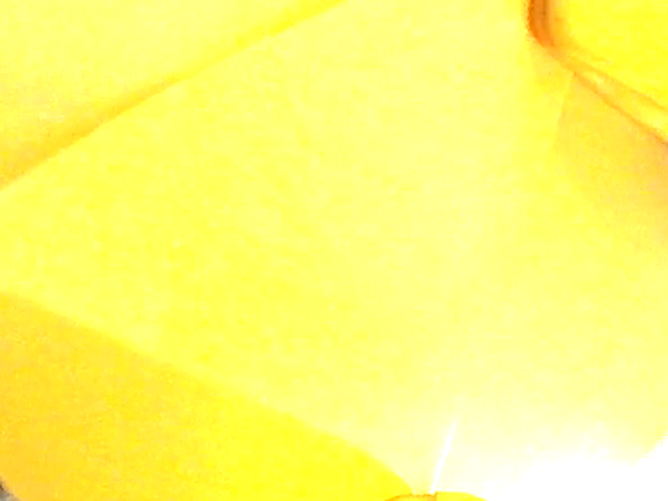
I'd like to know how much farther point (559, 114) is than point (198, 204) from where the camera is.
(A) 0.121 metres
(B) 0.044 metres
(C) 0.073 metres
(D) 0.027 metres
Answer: D
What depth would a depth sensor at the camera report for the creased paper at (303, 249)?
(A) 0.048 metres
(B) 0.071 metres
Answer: B
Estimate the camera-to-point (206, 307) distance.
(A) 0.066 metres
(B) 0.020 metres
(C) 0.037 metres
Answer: A
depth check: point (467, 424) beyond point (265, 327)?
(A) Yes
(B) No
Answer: A
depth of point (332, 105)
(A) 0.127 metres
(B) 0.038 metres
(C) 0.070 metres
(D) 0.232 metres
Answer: C
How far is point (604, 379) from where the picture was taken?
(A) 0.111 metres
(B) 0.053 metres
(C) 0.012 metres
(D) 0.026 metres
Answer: A
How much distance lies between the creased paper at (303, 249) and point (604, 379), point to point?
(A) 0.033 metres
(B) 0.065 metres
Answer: B
